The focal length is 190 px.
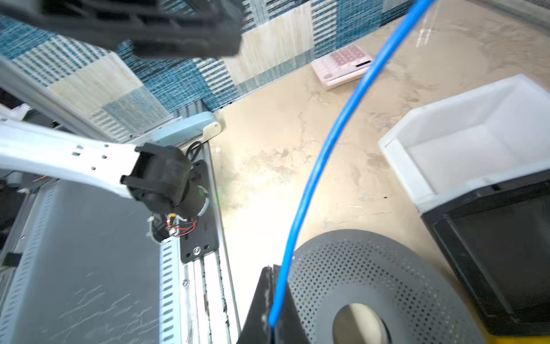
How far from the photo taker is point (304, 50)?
56.8 cm

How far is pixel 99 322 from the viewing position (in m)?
0.34

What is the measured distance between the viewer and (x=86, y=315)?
1.148 feet

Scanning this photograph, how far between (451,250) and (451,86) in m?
0.31

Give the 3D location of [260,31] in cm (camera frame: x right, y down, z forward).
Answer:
(-3.0, -32.9, 49.5)

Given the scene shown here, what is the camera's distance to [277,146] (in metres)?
0.42

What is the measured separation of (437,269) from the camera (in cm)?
25.0

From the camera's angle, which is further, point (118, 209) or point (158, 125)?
point (158, 125)

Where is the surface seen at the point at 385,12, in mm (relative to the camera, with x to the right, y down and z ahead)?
(326, -424, 556)

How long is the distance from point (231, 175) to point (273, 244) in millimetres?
167

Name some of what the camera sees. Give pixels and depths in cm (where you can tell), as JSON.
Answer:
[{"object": "gray spool", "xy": [387, 268], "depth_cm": 21.0}, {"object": "blue cable", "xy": [327, 142]}]

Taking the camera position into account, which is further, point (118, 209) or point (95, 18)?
point (118, 209)

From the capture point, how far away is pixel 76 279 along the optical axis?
393 mm

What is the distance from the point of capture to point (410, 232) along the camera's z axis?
0.28 metres

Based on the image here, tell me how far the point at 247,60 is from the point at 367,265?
0.53m

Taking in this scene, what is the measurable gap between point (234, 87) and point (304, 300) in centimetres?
54.2

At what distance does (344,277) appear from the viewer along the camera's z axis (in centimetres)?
21.7

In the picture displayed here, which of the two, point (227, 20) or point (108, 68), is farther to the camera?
point (108, 68)
